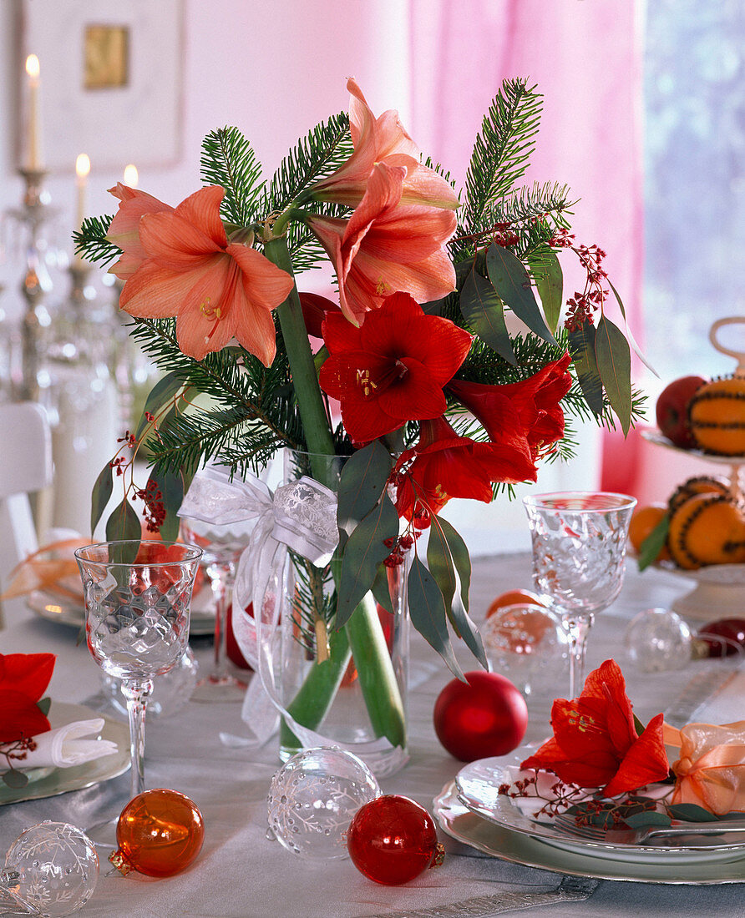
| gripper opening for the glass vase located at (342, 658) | 0.10 m. |
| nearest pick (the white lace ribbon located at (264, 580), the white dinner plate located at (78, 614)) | The white lace ribbon. |
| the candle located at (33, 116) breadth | 0.02 m. |
